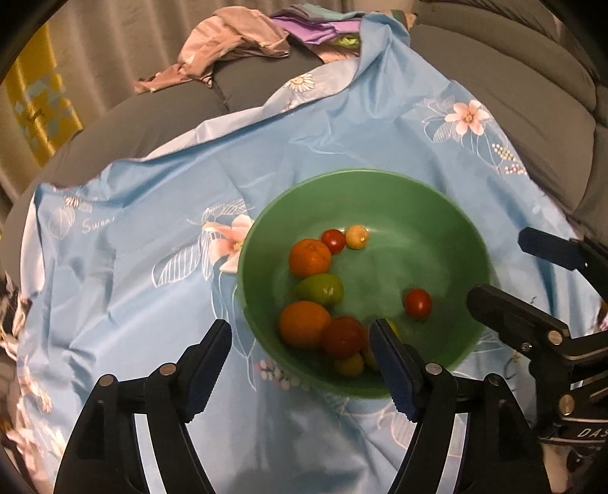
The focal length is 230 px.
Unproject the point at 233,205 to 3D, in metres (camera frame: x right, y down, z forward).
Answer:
(-0.095, -0.076, 0.304)

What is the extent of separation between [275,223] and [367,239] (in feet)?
0.336

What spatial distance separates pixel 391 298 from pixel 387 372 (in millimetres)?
145

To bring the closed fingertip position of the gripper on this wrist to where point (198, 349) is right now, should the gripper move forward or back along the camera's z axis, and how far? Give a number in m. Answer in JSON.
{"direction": "back", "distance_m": 0.048}

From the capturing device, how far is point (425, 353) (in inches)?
6.77

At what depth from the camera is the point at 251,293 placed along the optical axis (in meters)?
0.174

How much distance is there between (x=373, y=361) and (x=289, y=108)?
0.491 meters

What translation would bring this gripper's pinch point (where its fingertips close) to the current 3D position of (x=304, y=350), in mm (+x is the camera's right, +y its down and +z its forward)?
(2, 39, 53)

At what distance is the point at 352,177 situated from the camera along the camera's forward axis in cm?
22.3

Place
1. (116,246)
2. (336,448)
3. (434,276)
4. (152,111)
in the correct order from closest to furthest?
(336,448), (434,276), (116,246), (152,111)

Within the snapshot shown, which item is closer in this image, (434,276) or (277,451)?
(277,451)

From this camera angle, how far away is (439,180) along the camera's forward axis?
0.296 metres

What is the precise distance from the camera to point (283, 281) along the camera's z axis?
9.09 inches

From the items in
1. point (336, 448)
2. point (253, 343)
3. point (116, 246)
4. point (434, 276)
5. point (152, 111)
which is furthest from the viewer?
point (152, 111)

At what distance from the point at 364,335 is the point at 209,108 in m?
0.515

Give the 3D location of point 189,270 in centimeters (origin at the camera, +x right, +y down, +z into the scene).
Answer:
(-13.3, 1.1, 25.1)

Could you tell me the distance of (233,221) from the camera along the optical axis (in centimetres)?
28.1

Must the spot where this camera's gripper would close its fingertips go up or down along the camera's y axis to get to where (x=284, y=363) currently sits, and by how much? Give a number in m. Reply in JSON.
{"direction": "down", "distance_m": 0.027}

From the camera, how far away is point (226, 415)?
17.4cm

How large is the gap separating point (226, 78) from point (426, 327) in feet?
1.908

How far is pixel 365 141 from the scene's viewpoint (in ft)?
1.305

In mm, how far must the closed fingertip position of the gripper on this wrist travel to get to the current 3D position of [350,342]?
59

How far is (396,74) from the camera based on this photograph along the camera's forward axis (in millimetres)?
414

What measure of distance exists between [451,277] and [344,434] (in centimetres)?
17.4

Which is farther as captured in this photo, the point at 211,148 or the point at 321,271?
the point at 211,148

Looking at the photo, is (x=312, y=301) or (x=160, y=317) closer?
(x=312, y=301)

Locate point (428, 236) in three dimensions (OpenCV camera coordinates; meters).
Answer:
(0.133, -0.026, 0.222)
